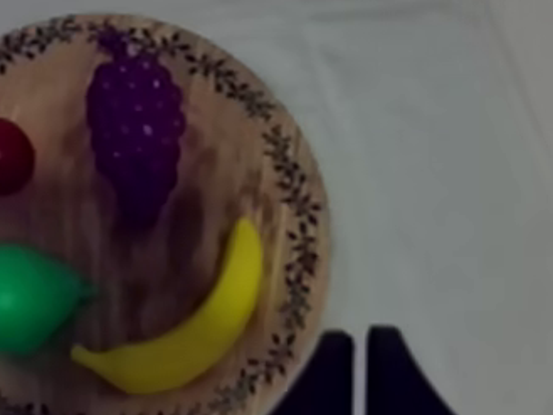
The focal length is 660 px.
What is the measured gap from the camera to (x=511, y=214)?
53.3cm

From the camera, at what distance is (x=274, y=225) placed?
1.492 ft

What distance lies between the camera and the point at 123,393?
39.5 centimetres

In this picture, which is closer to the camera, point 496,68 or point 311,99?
point 311,99

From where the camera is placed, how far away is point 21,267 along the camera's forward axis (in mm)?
349

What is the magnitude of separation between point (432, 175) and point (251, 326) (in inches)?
7.70

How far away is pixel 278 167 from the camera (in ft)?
1.528

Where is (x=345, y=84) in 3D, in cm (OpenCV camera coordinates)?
(5.3, -9.7, 50.9)

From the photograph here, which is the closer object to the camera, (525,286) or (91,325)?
(91,325)

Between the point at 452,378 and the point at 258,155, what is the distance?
225 millimetres

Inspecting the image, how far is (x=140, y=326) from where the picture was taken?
0.414 metres

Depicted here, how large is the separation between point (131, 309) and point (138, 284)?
1.7cm

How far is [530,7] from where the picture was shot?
0.551 m

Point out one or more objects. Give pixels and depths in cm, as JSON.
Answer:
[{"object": "grapes", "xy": [135, 118], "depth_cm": 39.9}]

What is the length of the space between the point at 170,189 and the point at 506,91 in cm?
32.6

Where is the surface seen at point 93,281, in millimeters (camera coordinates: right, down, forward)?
(-120, 47, 412)

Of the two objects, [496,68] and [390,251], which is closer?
[390,251]

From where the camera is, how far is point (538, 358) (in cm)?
51.0
